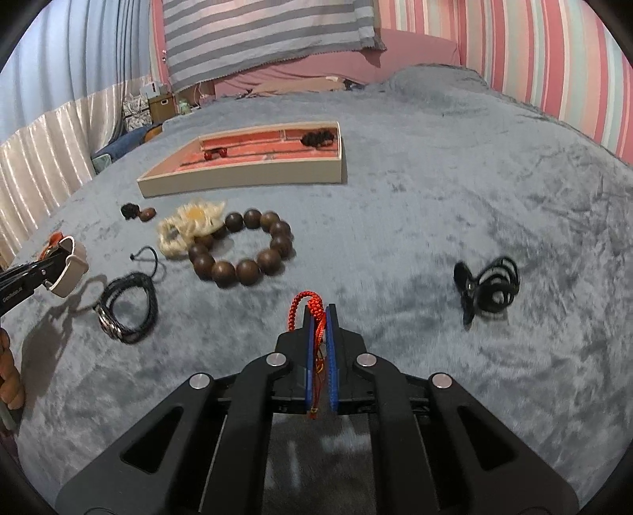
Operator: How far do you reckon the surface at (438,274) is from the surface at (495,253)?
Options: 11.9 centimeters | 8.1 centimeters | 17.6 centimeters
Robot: 8.1 centimeters
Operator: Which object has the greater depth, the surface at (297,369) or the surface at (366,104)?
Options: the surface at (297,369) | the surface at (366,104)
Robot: the surface at (366,104)
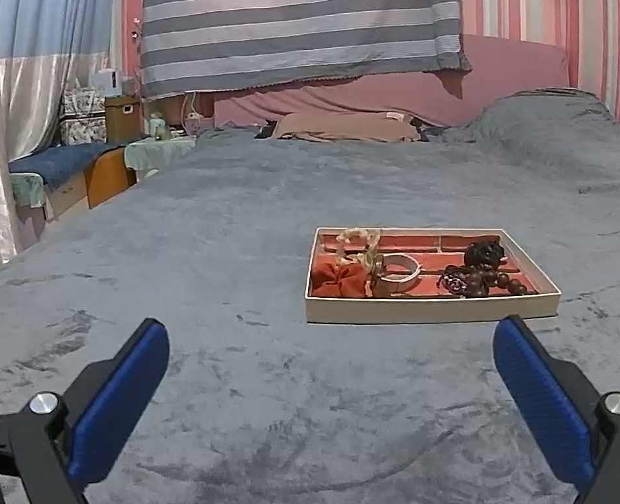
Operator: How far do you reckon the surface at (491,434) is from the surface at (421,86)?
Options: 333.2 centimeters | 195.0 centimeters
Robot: 195.0 centimeters
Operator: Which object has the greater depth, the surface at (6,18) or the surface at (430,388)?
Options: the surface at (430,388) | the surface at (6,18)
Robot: the surface at (6,18)
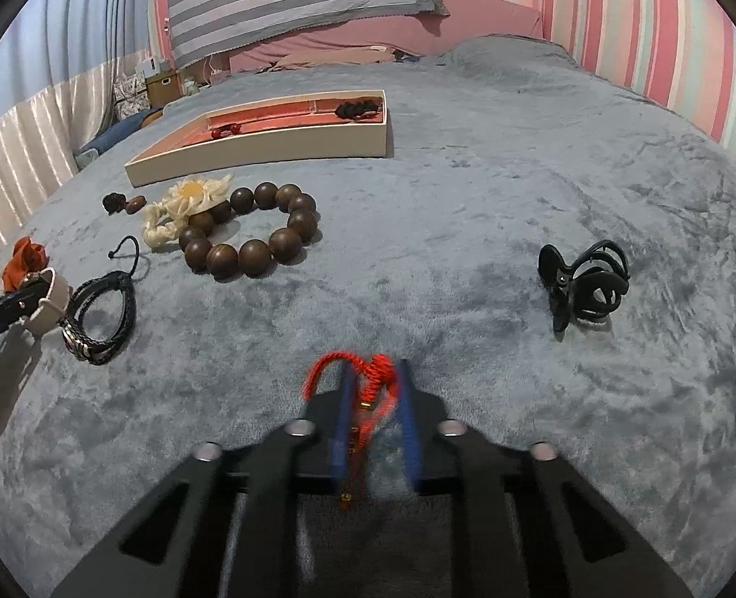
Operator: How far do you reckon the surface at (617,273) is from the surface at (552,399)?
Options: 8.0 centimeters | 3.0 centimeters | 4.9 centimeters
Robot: 8.0 centimeters
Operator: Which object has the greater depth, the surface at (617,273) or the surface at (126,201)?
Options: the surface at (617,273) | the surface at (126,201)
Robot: the surface at (126,201)
